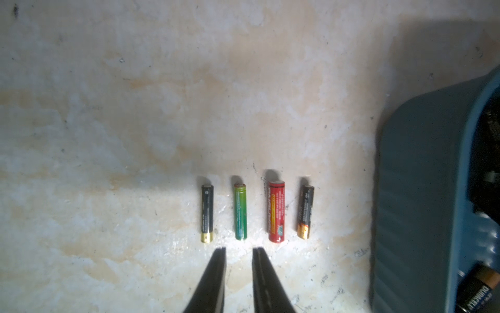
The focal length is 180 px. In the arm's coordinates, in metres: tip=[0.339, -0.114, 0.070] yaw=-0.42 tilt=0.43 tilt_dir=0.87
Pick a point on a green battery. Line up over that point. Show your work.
Green battery: at (240, 188)
Going straight down, the gripper lands at: (236, 220)
Error right in the picture ≈ 0.003 m
Error up in the picture ≈ 0.024 m
Picture right, in the arm's axes = (cos(yaw), sin(yaw)) = (cos(-0.42), sin(-0.42)) = (0.913, -0.408)
Picture up, in the arm's axes = (-sin(yaw), cos(yaw)) = (0.408, 0.913)
Move = error right × picture right + error up × picture up = 0.003 × (0.913, -0.408) + 0.024 × (0.408, 0.913) = (0.013, 0.021) m
Target = tip + move = (0.339, -0.114) + (0.013, 0.021) = (0.352, -0.093) m
Length of the move = √(0.013² + 0.021²) = 0.025 m
Lined up already (within 0.02 m)? 0.025 ≥ 0.02, so no
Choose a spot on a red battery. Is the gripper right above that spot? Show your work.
Red battery: at (276, 186)
Going straight down, the gripper lands at: (236, 220)
Error right in the picture ≈ 0.032 m
Error up in the picture ≈ 0.026 m
Picture right, in the arm's axes = (cos(yaw), sin(yaw)) = (cos(-0.42), sin(-0.42)) = (0.913, -0.408)
Picture up, in the arm's axes = (-sin(yaw), cos(yaw)) = (0.408, 0.913)
Move = error right × picture right + error up × picture up = 0.032 × (0.913, -0.408) + 0.026 × (0.408, 0.913) = (0.040, 0.011) m
Target = tip + move = (0.339, -0.114) + (0.040, 0.011) = (0.379, -0.103) m
Length of the move = √(0.040² + 0.011²) = 0.041 m
Lined up (within 0.02 m)? 0.041 ≥ 0.02, so no
